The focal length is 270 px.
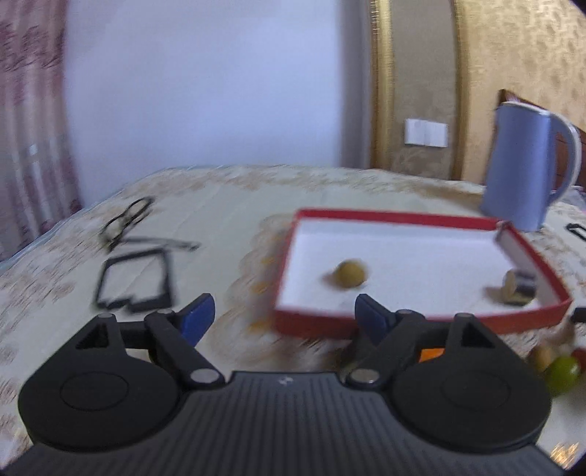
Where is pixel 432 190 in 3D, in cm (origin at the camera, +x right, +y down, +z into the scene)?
(32.4, -9.0, 53.7)

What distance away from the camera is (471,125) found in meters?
0.839

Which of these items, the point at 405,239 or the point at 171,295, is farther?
the point at 405,239

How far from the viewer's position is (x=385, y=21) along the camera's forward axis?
2.136 ft

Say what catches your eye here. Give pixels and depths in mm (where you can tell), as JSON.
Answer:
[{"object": "green fruit", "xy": [562, 372]}, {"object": "round yellow fruit", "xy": [351, 273], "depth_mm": 243}, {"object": "dark cut cylinder", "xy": [518, 291]}, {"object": "red tray", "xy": [323, 324], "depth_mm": 187}]

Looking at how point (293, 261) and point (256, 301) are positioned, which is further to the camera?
point (293, 261)

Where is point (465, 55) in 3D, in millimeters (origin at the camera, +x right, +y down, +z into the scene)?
(662, -648, 683)

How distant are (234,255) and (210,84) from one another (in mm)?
769

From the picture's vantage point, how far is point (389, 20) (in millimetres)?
659

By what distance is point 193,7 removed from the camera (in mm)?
696

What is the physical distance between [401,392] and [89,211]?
23.76 inches

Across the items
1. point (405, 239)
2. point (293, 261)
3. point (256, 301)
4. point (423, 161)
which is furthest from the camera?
point (423, 161)

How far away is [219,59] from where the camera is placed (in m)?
0.794

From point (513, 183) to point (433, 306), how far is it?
335 mm

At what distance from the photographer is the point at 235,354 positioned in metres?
0.189

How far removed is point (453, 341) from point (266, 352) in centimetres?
14.9

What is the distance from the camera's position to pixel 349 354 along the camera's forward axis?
7.16 inches

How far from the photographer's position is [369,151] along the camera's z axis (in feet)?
2.837
